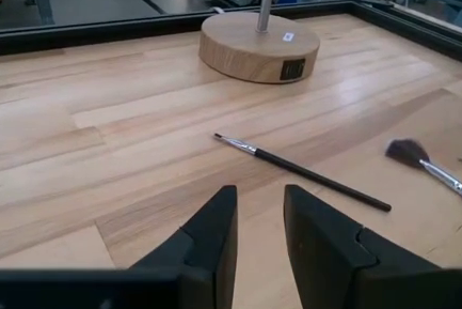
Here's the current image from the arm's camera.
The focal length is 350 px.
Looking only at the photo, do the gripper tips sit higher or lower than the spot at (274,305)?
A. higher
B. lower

A. higher

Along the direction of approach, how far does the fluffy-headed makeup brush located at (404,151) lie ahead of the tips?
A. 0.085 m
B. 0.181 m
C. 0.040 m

B. 0.181 m

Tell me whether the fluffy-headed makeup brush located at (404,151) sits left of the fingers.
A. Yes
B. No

B. No

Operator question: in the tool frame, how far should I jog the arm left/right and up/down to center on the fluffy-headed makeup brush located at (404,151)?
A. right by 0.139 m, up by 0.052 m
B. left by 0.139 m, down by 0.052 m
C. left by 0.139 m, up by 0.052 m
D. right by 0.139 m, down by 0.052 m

D. right by 0.139 m, down by 0.052 m

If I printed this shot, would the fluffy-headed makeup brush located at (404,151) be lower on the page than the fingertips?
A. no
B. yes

A. no

